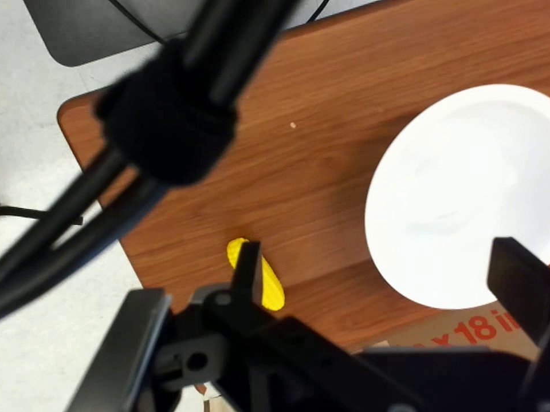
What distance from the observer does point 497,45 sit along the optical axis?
1.223 feet

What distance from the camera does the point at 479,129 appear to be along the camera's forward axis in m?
0.394

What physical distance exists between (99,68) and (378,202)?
840mm

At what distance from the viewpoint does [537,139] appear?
383 mm

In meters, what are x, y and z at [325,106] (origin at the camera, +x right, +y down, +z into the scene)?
(0.046, -0.091, 0.379)

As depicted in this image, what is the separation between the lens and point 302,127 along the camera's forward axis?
384 mm

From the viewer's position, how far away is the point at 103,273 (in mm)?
1183

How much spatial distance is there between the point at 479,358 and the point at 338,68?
0.318 m

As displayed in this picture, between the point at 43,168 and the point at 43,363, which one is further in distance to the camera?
the point at 43,363

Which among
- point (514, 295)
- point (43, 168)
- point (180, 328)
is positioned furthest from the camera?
point (43, 168)

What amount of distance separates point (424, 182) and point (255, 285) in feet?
1.075

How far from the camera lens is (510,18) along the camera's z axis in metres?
0.364

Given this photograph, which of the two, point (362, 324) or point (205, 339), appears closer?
point (205, 339)

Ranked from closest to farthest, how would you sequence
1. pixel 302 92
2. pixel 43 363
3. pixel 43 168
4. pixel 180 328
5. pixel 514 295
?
pixel 180 328, pixel 514 295, pixel 302 92, pixel 43 168, pixel 43 363

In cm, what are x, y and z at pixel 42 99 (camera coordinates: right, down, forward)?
(-53.4, -24.7, 101.7)

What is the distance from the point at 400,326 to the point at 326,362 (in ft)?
1.424

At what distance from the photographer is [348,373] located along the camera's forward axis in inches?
3.06

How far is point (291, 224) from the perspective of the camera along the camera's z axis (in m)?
0.419

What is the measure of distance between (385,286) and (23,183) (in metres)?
0.973

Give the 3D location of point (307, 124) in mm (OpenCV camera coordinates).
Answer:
(30, -75, 384)

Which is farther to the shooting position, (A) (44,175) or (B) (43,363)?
(B) (43,363)

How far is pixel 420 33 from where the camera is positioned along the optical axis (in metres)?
0.363

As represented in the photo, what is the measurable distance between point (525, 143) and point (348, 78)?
0.187m
